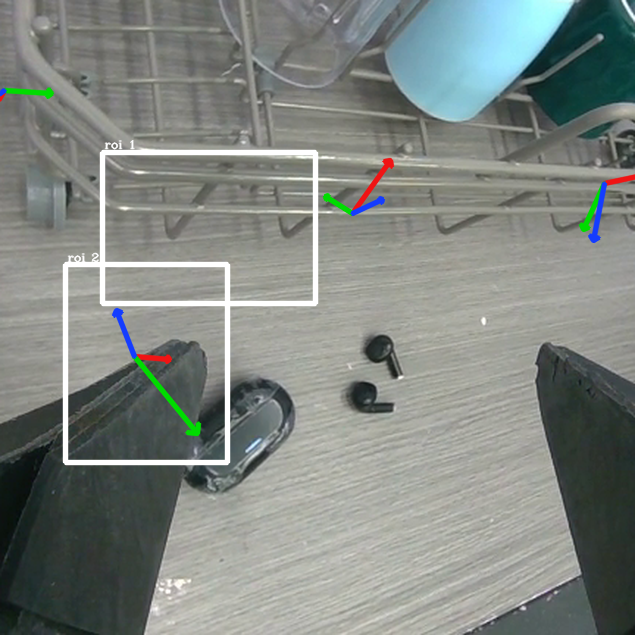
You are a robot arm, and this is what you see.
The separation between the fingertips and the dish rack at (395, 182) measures 4 in.
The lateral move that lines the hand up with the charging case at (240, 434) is 3 in to the left.
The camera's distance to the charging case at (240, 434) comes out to 11 in.
